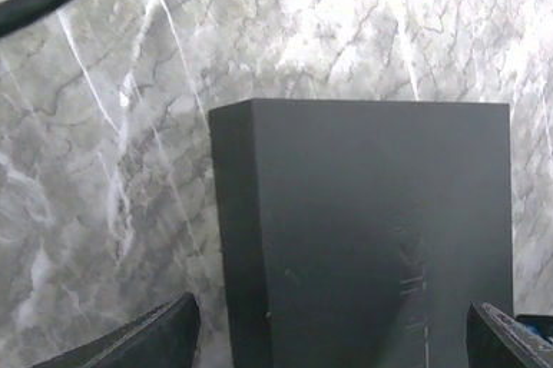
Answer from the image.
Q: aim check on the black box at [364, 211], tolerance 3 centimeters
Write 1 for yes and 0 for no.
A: 1
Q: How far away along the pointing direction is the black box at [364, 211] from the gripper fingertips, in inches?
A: 1 inch
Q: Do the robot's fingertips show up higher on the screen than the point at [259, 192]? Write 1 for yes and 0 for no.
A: 0
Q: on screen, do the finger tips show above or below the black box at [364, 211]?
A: below
